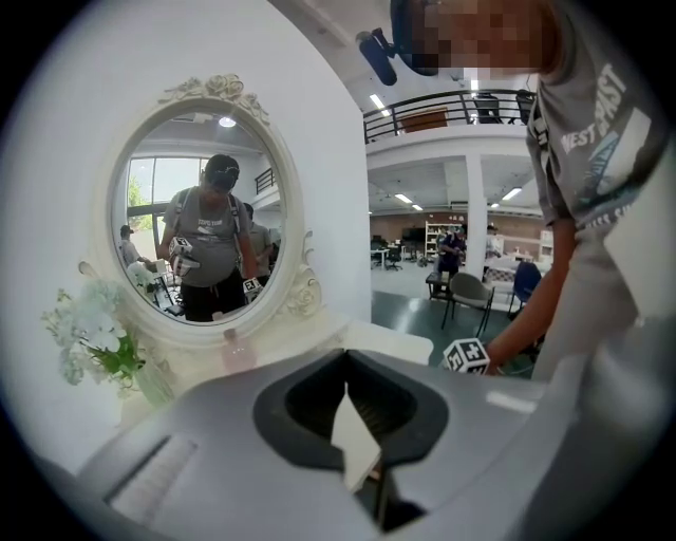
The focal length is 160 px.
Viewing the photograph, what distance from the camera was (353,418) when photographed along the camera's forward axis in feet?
0.935

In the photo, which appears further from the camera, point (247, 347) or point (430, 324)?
point (430, 324)

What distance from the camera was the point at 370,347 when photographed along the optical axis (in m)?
0.540

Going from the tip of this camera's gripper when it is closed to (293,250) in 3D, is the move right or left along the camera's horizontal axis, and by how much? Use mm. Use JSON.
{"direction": "left", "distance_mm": 160}

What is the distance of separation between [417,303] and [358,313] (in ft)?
6.363

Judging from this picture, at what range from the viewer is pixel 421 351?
491 millimetres

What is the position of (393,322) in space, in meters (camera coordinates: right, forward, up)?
(0.721, 2.029, -0.693)

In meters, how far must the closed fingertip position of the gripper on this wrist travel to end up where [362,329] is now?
0.590

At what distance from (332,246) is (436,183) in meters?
4.101

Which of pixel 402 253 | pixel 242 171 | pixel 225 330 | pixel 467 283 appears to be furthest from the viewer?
pixel 402 253

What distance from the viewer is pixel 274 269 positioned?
0.483 meters

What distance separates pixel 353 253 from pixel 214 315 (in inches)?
27.43

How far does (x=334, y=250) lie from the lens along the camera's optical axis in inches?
28.07

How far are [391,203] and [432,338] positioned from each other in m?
4.143

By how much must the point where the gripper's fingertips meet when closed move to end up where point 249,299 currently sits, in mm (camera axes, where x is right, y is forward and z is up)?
(-275, 322, -30)

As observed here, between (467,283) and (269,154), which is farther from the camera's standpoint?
(467,283)

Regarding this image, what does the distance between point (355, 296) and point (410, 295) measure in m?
2.268

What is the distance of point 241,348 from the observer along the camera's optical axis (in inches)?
13.27

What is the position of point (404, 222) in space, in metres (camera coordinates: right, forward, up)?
(2.107, 4.901, 1.619)

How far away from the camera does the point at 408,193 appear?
4.210 m

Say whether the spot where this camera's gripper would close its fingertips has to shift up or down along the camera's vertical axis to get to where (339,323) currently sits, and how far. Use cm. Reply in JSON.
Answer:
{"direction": "down", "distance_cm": 13.5}

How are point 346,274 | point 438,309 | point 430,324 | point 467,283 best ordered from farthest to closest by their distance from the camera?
point 438,309 > point 430,324 > point 467,283 > point 346,274

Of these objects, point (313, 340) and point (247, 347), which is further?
point (313, 340)

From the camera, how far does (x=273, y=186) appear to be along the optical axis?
459 millimetres

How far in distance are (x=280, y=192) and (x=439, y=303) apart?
2.858 meters

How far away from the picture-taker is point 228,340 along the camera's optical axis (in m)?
0.320

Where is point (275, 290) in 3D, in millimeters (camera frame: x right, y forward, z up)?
(-201, 472, -58)
